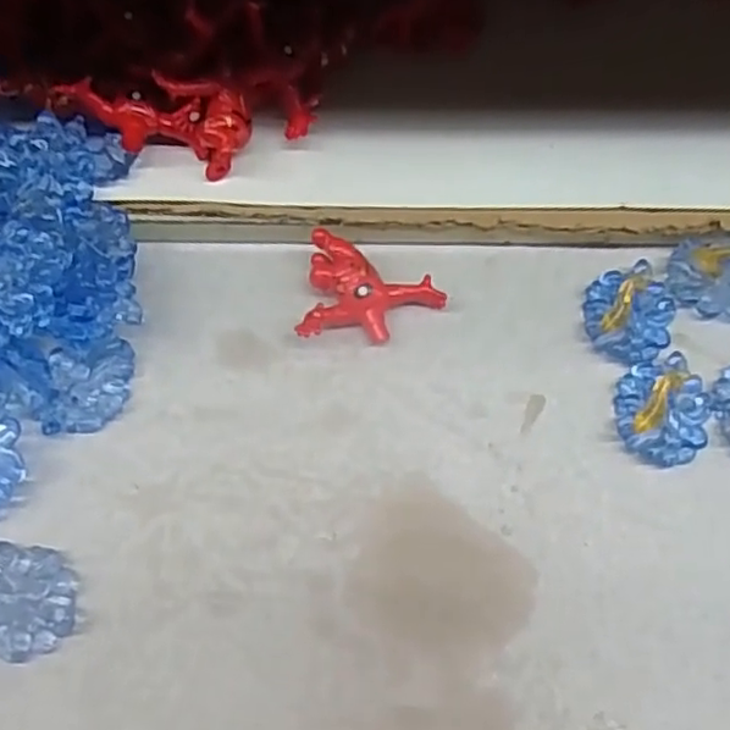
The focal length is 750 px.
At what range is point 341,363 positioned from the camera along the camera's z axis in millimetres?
255

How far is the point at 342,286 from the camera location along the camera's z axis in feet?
0.831

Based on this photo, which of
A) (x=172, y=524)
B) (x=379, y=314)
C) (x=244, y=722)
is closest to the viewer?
(x=244, y=722)

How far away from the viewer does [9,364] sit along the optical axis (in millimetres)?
235

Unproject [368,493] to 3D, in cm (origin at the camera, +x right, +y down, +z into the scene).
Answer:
(0.1, 4.0, 23.5)

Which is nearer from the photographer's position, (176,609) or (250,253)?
(176,609)

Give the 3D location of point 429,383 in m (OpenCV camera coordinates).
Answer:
(0.021, 0.006, 0.252)

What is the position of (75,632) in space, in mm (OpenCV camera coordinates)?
(-83, 77, 217)

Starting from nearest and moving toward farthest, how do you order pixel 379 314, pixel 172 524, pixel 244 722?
1. pixel 244 722
2. pixel 172 524
3. pixel 379 314

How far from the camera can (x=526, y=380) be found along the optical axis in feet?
0.831

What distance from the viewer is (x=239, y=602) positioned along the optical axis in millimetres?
221

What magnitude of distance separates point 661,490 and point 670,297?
6.9 centimetres

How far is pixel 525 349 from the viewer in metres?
0.258

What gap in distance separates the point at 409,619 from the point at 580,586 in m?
0.052

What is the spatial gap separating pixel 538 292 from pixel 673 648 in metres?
0.121

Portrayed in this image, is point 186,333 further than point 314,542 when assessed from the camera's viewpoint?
Yes

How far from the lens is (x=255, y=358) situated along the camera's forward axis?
0.256 m

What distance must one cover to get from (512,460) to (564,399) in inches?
1.12

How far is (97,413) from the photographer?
244mm

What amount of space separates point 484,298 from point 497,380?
3.1 centimetres

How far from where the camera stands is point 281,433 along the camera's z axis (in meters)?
0.244

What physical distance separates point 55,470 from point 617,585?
177 millimetres

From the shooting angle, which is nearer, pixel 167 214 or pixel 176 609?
pixel 176 609
